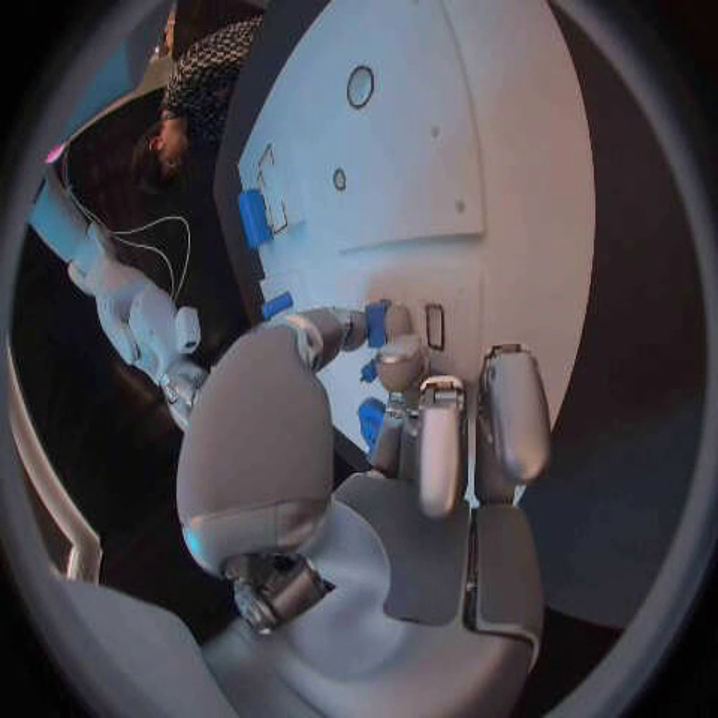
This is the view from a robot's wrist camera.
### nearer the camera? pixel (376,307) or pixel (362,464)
Pixel (376,307)

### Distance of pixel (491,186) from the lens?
Roughly 2.6 inches

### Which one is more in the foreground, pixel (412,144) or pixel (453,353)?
Pixel (412,144)

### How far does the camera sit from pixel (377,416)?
Roughly 7.6 inches

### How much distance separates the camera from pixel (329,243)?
Roughly 6.1 inches

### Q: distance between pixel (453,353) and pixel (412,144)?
Roughly 3.7 inches

